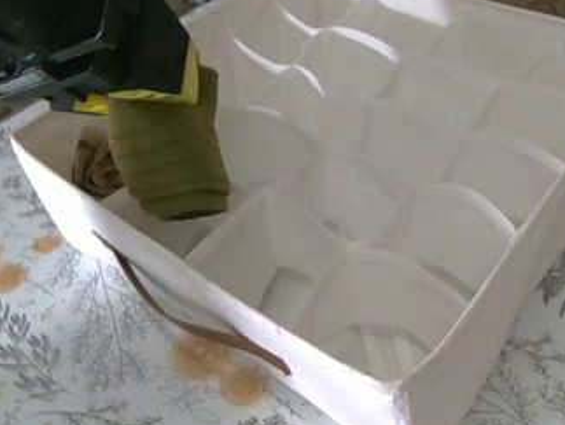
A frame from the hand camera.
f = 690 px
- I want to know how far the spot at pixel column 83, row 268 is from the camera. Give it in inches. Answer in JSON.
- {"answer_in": 20.7}
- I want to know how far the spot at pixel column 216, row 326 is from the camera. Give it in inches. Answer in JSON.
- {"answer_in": 15.8}
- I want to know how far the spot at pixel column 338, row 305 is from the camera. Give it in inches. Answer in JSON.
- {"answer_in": 15.4}
